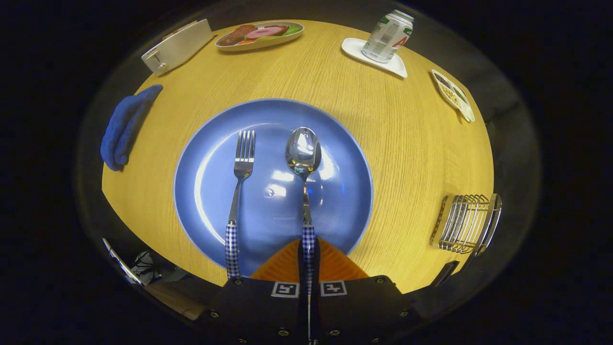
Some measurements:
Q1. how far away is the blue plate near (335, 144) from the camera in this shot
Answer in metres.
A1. 0.16 m from the camera.

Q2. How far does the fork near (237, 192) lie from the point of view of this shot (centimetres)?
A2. Depth: 15 cm.

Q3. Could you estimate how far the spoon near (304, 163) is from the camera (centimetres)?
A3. Its depth is about 16 cm.

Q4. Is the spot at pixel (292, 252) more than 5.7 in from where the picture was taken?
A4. Nope.

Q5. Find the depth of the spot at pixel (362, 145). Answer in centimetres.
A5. That's 18 cm.

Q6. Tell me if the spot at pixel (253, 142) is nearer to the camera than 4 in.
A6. Nope.

